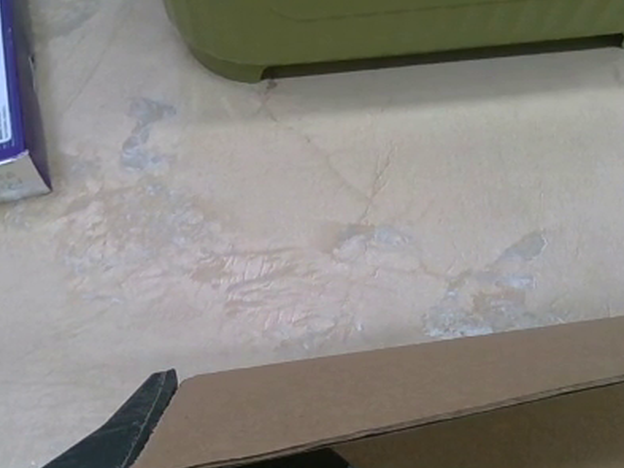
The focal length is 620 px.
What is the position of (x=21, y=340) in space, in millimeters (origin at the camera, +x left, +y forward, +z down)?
(159, 322, 58)

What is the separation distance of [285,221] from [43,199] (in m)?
0.15

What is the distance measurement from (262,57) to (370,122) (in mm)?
78

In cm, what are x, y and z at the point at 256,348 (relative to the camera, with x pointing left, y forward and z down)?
(3.0, 32.6, 6.1)

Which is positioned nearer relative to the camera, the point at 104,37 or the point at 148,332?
the point at 148,332

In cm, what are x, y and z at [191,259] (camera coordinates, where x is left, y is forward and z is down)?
(6.9, 34.9, 1.5)

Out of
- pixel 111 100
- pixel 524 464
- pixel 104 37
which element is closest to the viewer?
pixel 524 464

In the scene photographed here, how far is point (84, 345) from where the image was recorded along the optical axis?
32.2 cm

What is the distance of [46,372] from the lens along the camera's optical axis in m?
0.31

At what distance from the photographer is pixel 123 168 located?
37.7 centimetres

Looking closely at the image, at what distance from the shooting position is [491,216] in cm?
37.0

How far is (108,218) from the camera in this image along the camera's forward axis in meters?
0.36

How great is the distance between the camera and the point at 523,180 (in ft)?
1.26

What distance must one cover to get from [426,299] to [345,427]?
253 millimetres

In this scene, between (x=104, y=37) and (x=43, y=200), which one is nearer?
(x=43, y=200)

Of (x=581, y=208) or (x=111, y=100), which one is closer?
(x=581, y=208)

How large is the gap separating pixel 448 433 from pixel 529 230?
221 millimetres

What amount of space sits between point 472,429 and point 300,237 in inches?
7.88

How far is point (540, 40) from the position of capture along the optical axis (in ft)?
1.33

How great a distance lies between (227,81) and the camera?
16.17 inches

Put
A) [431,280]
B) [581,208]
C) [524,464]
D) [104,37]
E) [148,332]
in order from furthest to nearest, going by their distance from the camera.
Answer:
[104,37] > [581,208] > [431,280] > [148,332] > [524,464]

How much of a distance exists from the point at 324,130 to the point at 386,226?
0.08 m

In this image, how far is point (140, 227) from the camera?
35.8 cm
